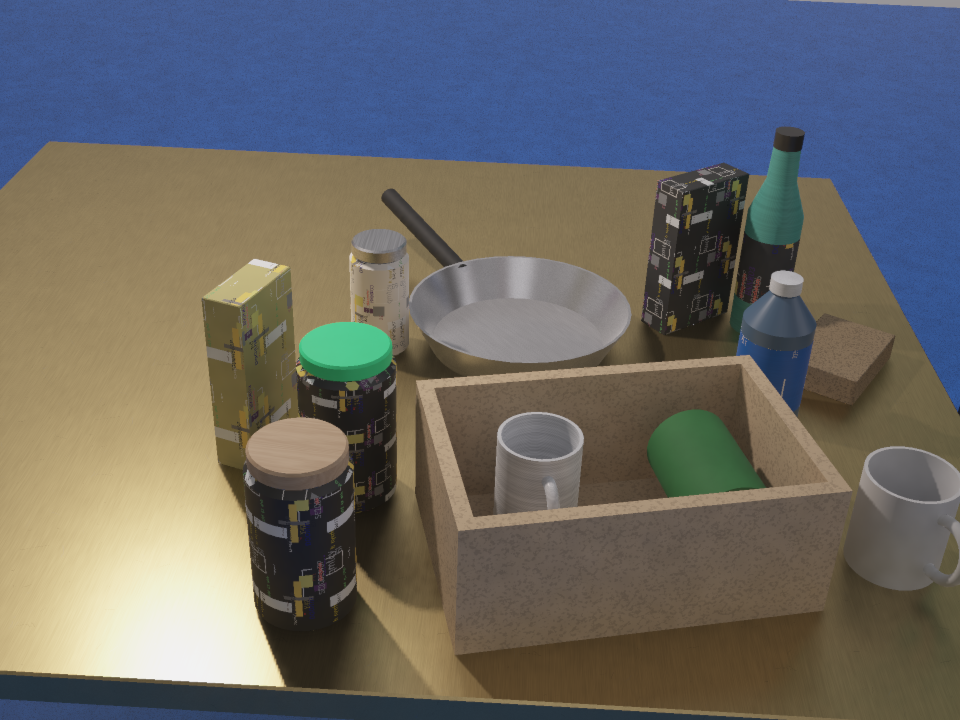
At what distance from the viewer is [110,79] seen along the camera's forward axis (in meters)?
3.965

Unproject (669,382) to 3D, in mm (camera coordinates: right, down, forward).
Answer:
(166, 20, 1031)

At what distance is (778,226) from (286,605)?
672mm

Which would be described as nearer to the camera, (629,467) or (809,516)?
(809,516)

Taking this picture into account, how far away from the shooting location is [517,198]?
1633 millimetres

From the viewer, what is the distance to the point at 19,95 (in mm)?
3799

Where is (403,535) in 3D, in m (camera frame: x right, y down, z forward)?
(-0.065, 0.150, 1.007)

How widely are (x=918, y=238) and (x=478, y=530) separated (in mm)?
2562

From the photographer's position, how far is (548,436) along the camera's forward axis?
99.5cm

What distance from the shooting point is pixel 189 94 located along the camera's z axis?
386.2 cm

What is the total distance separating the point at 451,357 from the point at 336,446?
0.367 m

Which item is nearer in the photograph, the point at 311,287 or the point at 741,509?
the point at 741,509

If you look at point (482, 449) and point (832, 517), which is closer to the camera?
point (832, 517)

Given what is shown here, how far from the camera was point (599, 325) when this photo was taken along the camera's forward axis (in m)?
1.316

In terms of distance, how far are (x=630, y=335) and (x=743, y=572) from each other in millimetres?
454

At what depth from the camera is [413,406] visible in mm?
1178

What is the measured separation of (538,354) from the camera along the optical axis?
126.5cm

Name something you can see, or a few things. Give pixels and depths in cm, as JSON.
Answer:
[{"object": "jar", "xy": [381, 284], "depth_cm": 120.2}, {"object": "box", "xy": [845, 358], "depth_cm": 122.9}]
